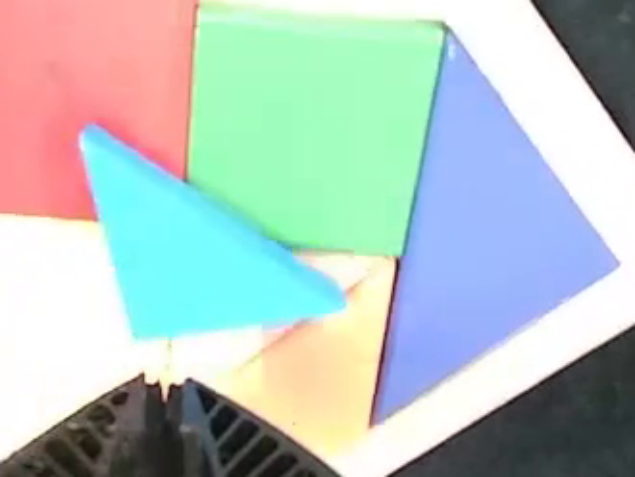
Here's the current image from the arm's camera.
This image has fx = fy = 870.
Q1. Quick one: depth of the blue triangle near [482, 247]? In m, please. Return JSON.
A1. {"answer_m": 0.147}

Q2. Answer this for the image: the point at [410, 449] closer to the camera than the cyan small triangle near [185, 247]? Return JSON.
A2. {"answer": false}

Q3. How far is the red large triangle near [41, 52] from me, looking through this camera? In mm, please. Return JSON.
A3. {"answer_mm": 128}

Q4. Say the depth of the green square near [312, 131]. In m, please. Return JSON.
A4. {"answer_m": 0.135}

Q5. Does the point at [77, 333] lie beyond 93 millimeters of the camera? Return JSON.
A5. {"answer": true}

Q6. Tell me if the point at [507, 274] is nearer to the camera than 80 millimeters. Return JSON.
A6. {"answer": false}

